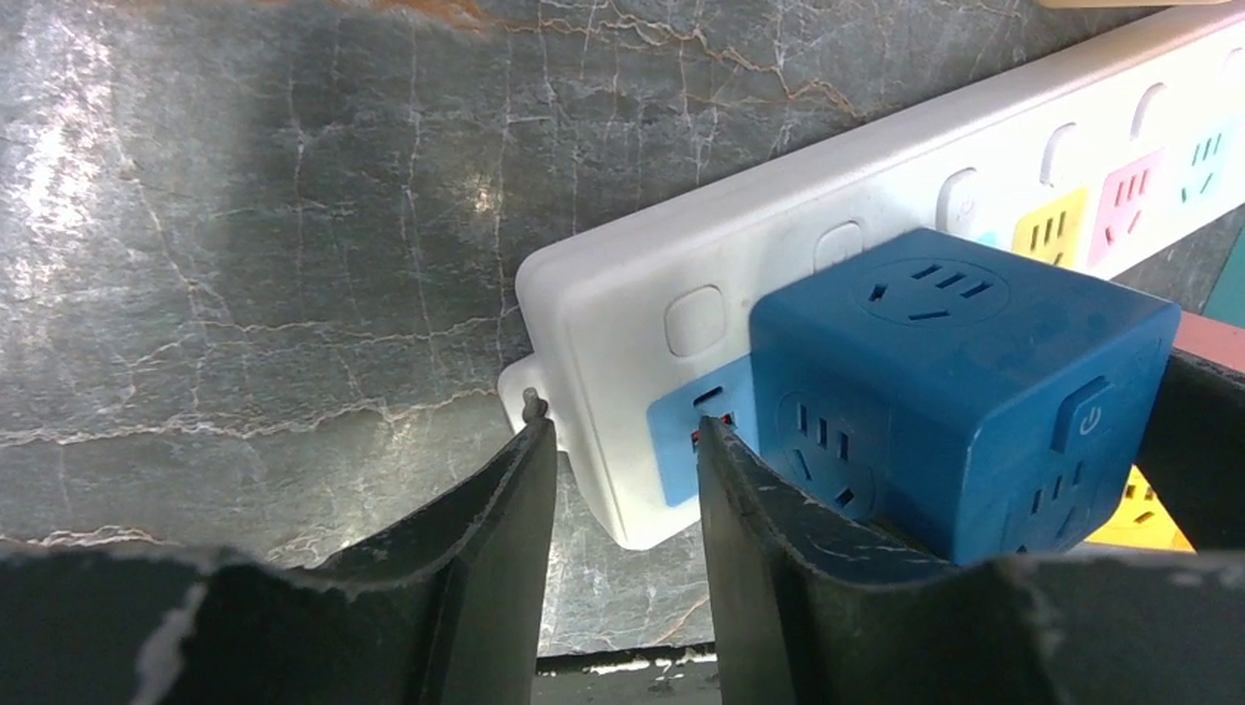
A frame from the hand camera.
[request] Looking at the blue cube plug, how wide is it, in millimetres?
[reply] About 84 mm.
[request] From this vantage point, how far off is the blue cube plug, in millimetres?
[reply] Roughly 112 mm from the viewpoint.
